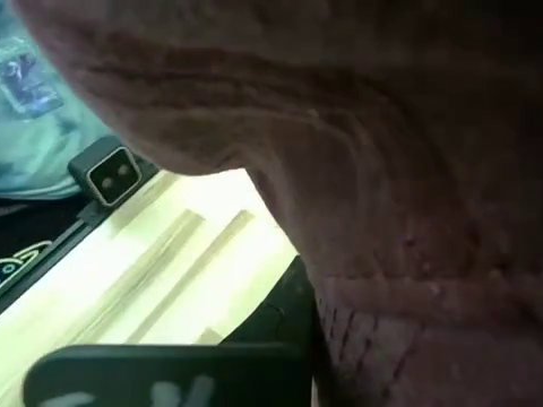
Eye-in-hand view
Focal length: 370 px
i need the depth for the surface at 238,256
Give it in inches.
12 in
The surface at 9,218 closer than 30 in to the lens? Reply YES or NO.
YES
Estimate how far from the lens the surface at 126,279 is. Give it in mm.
299 mm
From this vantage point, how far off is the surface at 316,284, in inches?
3 in
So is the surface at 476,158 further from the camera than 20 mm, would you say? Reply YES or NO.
YES
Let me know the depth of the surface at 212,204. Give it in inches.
13 in
